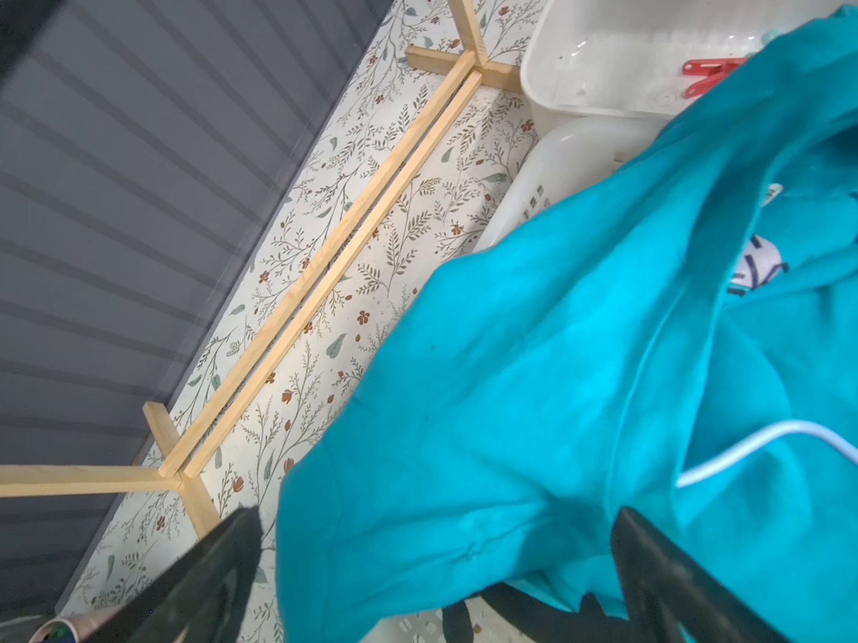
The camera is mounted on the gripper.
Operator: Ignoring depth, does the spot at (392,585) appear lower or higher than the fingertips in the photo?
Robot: lower
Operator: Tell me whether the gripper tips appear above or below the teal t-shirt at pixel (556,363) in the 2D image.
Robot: below
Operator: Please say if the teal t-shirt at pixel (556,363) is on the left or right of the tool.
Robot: right
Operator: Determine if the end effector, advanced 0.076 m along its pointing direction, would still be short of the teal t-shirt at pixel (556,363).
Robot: no
